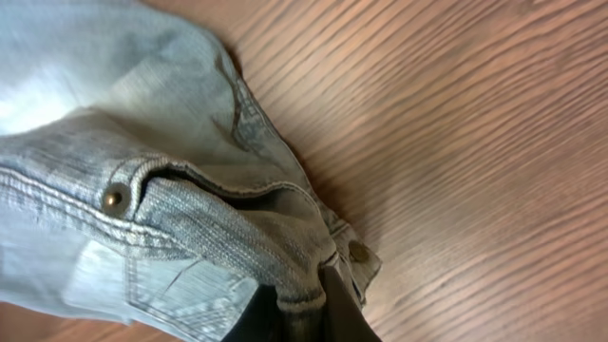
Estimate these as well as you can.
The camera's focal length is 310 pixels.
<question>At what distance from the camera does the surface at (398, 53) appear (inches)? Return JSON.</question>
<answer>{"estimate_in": 10.0}</answer>
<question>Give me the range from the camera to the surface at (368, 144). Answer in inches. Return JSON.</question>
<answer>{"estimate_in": 10.7}</answer>
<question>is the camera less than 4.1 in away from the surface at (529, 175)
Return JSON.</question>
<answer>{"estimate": false}</answer>
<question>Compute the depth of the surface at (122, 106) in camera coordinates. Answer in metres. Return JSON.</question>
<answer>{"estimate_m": 0.265}</answer>
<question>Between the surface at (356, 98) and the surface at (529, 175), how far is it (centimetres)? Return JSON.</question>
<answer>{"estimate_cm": 15.9}</answer>
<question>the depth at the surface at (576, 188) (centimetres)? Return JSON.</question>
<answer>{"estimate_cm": 25.3}</answer>
